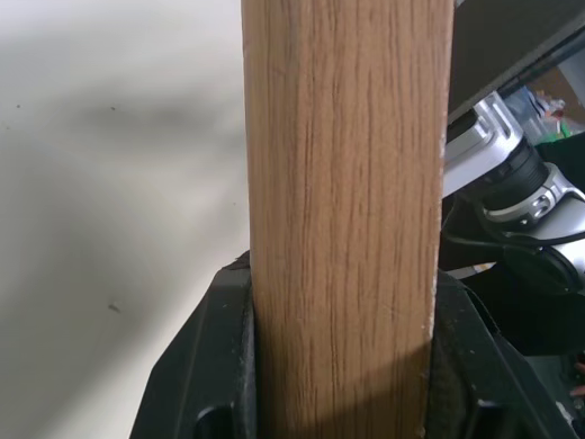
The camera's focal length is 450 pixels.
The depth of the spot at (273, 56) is 6.7 cm.
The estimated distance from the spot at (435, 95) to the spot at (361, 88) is 1.1 cm.
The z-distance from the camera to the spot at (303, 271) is 6.7 cm.
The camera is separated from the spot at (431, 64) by 6.5 cm.
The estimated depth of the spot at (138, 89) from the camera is 30.2 cm.
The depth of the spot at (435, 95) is 6.6 cm.
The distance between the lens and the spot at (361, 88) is 6.5 cm.
